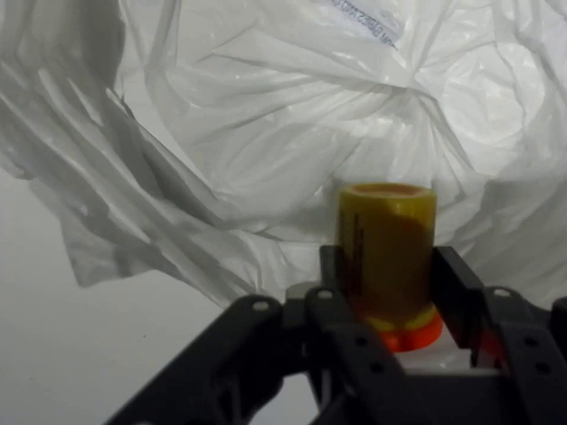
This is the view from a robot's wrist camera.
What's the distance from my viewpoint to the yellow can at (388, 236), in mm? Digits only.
148
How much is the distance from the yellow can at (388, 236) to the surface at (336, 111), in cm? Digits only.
10.1
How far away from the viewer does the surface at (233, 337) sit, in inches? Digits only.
4.1
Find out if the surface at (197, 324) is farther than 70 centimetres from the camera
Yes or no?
No
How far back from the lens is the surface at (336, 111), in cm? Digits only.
22.8
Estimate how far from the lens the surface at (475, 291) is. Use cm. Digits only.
12.7
